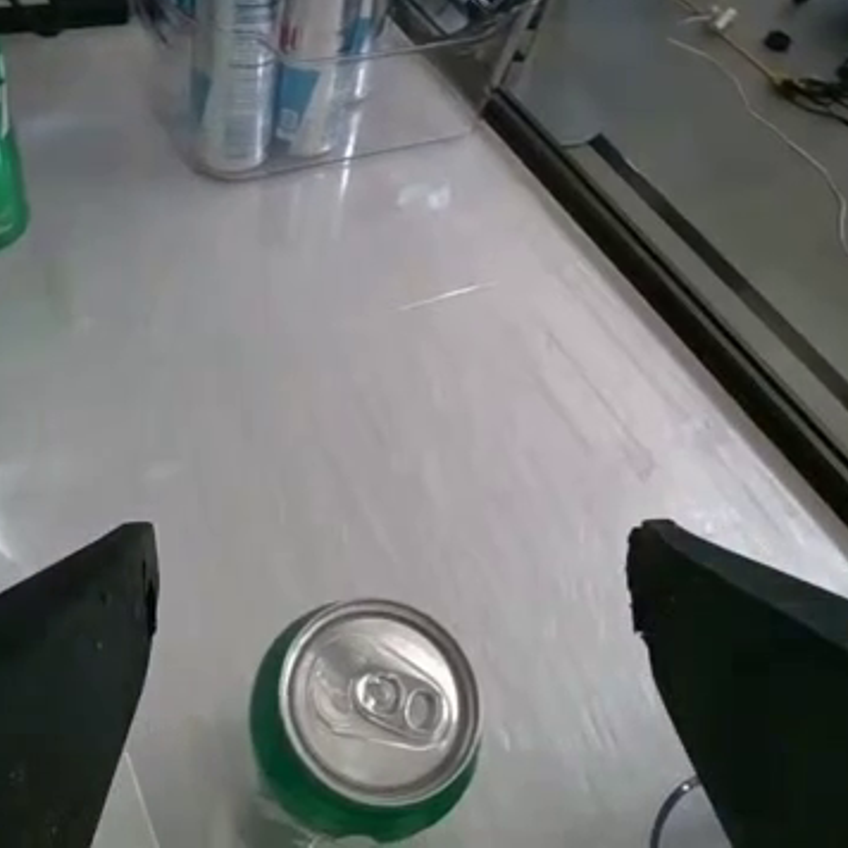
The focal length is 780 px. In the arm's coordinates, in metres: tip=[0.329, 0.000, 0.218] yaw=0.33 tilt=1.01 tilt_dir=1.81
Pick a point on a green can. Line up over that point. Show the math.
Green can: pixel (365, 720)
Going straight down, the gripper lands at: (308, 750)
Offset right in the picture ≈ 0.014 m
Offset up in the picture ≈ 0.008 m
Picture right, in the arm's axes = (cos(yaw), sin(yaw)) = (cos(0.33), sin(0.33)) = (0.946, 0.324)
Picture up, in the arm's axes = (-sin(yaw), cos(yaw)) = (-0.324, 0.946)
Move = offset right · picture right + offset up · picture up = 0.014 · (0.946, 0.324) + 0.008 · (-0.324, 0.946) = (0.011, 0.012) m
Target = tip + move = (0.329, 0.000) + (0.011, 0.012) = (0.340, 0.012) m
Distance to move = √(0.011² + 0.012²) = 0.016 m
Lined up before moving (within 0.02 m)? 0.016 < 0.02, so yes
